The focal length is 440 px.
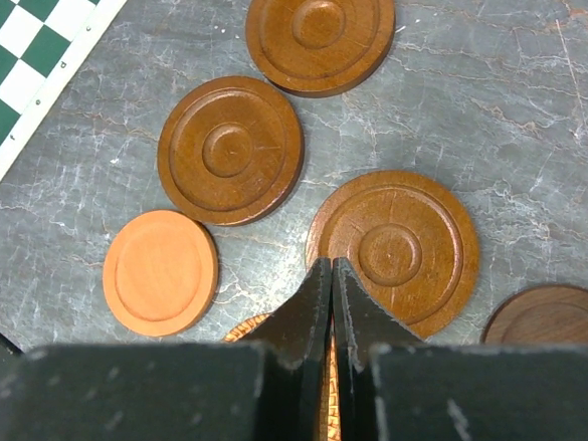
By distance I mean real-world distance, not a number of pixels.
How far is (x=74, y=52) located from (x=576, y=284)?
0.42 m

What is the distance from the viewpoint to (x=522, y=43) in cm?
27.3

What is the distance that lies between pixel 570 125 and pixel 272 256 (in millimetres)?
212

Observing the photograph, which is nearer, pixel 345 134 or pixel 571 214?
pixel 571 214

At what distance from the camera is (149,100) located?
35.1 centimetres

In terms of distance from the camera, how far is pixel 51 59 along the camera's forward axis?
0.38 meters

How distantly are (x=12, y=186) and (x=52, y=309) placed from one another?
4.36 inches

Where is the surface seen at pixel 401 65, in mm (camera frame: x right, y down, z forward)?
(75, -108, 295)

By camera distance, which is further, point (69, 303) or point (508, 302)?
point (69, 303)

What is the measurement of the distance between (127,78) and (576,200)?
0.34 metres

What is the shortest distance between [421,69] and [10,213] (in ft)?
1.12

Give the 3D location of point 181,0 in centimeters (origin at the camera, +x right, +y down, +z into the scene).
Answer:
(-8.9, -17.7, 35.6)

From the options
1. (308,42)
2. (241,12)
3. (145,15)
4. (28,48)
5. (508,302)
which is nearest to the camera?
(508,302)

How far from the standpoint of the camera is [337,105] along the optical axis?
305mm

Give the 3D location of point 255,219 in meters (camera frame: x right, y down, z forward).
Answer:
(-0.025, -0.001, 0.305)

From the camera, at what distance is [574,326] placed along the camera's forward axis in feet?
0.78

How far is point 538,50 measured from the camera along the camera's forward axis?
0.27m

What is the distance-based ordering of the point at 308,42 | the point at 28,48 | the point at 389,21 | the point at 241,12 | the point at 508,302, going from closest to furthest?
the point at 508,302
the point at 389,21
the point at 308,42
the point at 241,12
the point at 28,48

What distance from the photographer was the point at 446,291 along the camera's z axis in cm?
25.7

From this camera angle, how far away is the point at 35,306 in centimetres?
35.5

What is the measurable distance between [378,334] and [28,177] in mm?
378

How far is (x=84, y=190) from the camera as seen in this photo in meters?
0.36

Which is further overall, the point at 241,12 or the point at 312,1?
the point at 241,12
